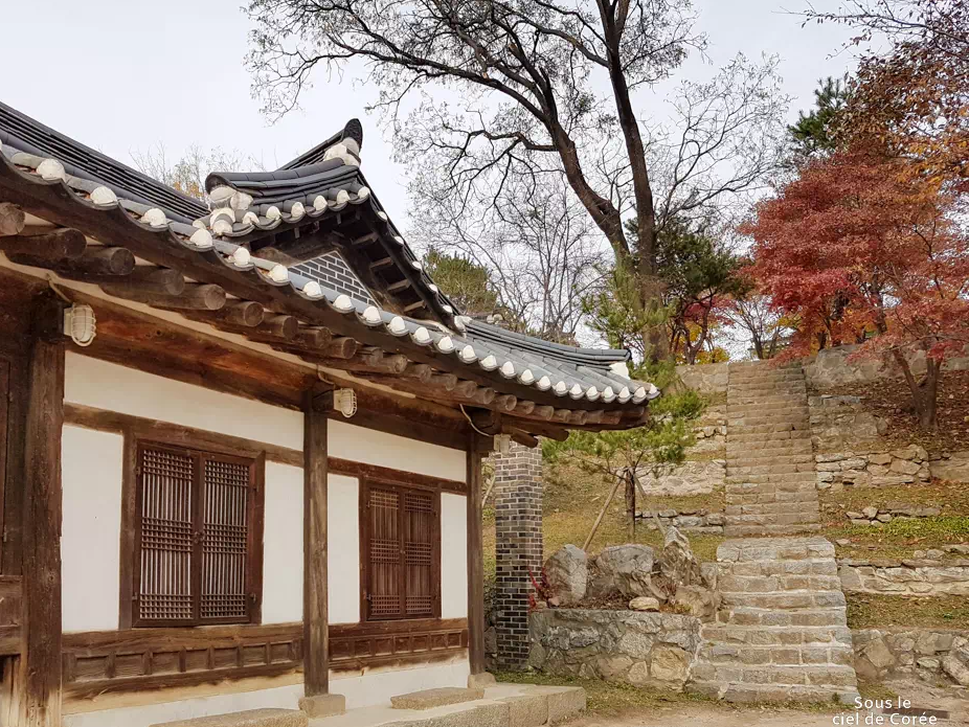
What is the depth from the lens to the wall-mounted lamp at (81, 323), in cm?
551.6
